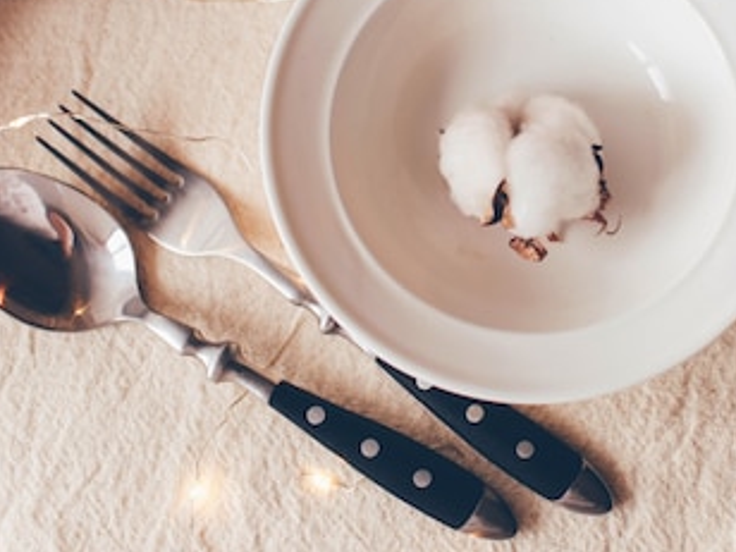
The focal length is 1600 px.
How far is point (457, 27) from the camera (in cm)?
48.8
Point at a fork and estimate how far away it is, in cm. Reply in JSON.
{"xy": [216, 235], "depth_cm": 49.8}
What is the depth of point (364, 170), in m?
0.47
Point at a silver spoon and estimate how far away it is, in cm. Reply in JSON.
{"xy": [101, 285], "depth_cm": 49.3}
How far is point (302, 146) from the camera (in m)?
0.46
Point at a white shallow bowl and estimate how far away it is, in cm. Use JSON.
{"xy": [531, 34], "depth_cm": 49.2}
